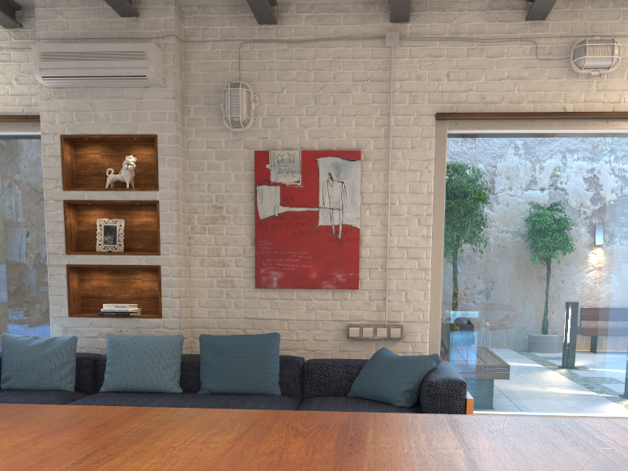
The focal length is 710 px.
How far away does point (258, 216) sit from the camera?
5.17 meters

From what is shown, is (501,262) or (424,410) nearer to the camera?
(424,410)

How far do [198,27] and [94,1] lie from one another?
0.69 m

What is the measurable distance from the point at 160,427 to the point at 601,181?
183 inches

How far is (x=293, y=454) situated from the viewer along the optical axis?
870 mm

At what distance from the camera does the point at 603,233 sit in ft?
16.5

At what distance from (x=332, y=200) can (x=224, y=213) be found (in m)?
0.78

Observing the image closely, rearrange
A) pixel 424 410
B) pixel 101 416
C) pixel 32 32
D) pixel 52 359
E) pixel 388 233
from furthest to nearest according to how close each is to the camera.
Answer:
pixel 32 32 → pixel 388 233 → pixel 52 359 → pixel 424 410 → pixel 101 416

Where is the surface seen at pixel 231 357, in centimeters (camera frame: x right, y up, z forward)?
(-54, -78, 455)

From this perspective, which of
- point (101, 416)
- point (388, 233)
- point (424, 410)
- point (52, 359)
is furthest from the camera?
point (388, 233)

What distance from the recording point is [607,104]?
501cm

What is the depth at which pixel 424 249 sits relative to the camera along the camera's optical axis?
506 centimetres

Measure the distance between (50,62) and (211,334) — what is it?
2.05m

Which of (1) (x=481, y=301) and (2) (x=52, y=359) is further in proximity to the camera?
(1) (x=481, y=301)

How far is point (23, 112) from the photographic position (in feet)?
17.8

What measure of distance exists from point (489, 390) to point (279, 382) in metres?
1.59

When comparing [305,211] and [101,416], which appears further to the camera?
[305,211]

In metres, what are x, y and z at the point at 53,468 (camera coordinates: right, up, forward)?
(-0.31, -0.27, 0.80)

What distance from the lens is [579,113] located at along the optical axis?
4.98m

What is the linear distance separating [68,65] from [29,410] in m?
4.23

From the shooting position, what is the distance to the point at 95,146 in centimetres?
536

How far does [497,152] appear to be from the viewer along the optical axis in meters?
5.16

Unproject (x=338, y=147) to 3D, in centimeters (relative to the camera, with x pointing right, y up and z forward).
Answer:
(17, 59, 518)
